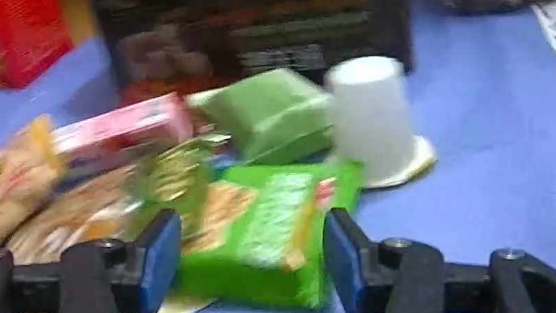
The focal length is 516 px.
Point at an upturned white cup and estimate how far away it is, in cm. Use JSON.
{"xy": [372, 119], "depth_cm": 20.8}
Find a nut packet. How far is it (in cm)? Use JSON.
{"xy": [6, 194], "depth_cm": 24.0}
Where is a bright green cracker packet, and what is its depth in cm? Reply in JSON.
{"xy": [271, 232], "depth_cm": 17.6}
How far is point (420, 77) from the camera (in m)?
0.28
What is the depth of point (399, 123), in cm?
20.9
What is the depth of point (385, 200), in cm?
20.3
